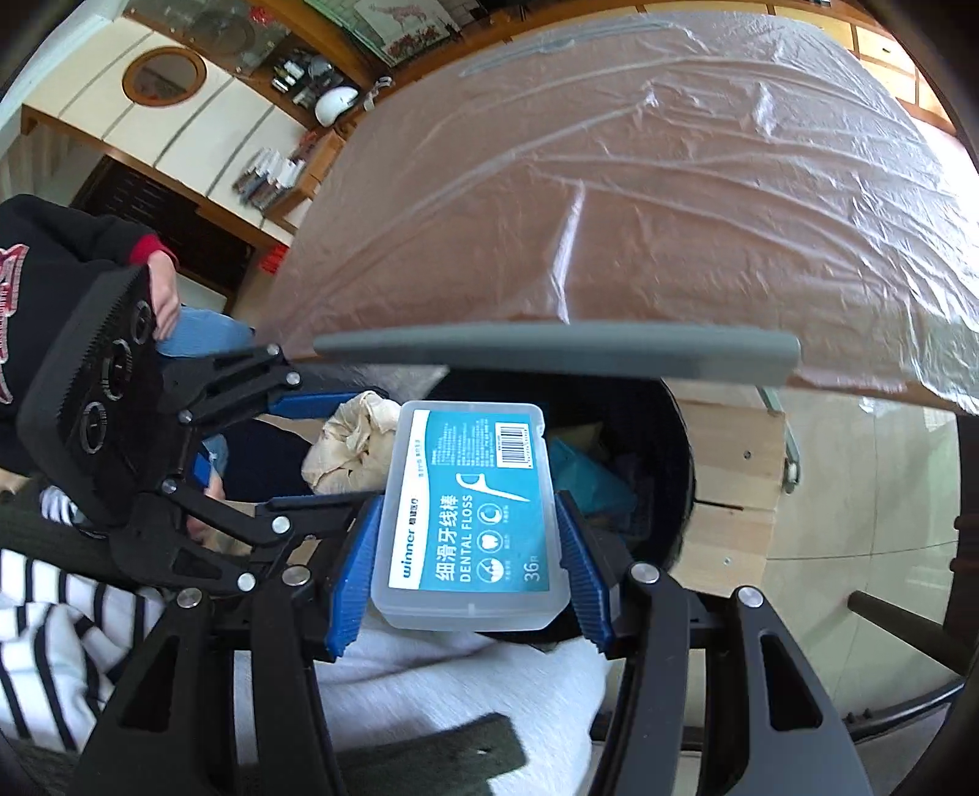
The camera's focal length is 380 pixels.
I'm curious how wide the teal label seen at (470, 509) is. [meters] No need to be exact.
0.04 meters
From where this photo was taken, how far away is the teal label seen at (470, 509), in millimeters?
111 millimeters
